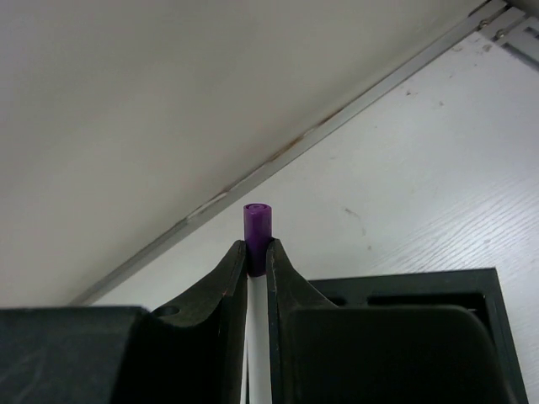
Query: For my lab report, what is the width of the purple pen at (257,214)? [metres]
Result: Close to 0.012 m.
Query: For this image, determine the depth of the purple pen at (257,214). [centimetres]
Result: Around 14.1 cm.
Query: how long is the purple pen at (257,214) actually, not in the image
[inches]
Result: It's about 1.3 in long.
